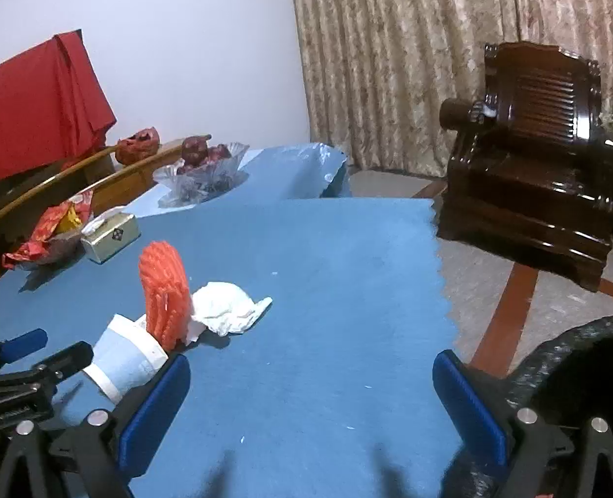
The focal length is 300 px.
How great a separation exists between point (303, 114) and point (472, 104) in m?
1.740

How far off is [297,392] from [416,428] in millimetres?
99

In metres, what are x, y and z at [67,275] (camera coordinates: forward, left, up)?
(0.509, 0.526, -0.048)

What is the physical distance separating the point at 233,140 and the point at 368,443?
2.161 meters

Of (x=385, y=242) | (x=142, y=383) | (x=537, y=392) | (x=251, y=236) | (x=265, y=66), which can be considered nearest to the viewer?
(x=537, y=392)

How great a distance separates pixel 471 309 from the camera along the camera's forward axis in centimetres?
89.8

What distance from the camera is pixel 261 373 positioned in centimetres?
24.8

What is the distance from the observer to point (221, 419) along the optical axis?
0.209 meters

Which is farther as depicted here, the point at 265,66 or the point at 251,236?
the point at 265,66

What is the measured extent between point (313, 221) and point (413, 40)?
194.8 cm

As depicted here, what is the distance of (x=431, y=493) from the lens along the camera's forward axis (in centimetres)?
13.2

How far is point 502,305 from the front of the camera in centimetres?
87.5

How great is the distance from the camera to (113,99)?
1306 millimetres

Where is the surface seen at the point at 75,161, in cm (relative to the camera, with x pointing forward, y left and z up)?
(100.3, 102.1, 40.6)

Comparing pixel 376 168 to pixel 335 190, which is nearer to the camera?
pixel 335 190

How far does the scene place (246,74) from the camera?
6.386 feet

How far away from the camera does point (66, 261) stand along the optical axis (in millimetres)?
575
